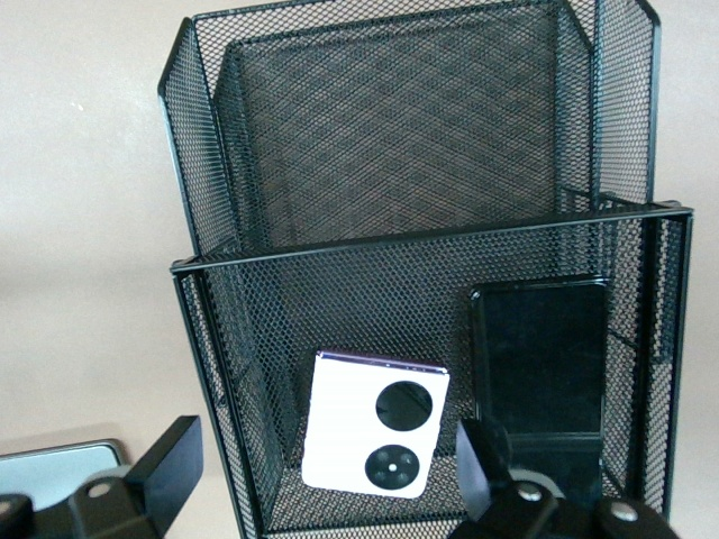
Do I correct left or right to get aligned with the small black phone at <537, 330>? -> Confirmed: right.
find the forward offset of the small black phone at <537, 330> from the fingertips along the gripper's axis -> Something like 7.4 centimeters.
